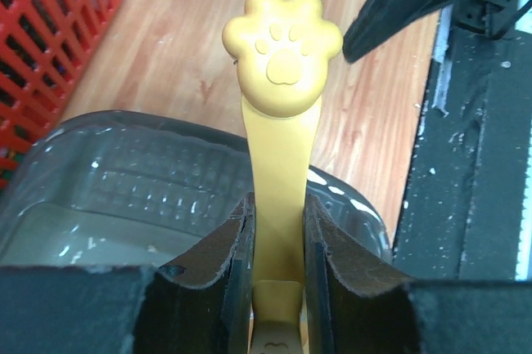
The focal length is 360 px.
### Would cropping away the left half of this picture keep the part of the red basket at (24, 12) in view?
no

### If an object at the centre and the red basket at (24, 12) were listed from right to left, would the red basket at (24, 12) be listed before or after the centre object?
after

